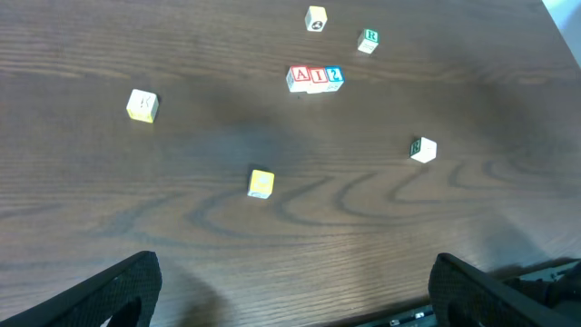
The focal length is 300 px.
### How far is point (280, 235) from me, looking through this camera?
41.3 cm

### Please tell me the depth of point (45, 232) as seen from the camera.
34.0 cm

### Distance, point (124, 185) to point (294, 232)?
23.4 cm

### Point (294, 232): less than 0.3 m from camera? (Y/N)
N

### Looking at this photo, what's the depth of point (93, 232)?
35.3 cm

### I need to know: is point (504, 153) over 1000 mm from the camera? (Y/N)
N

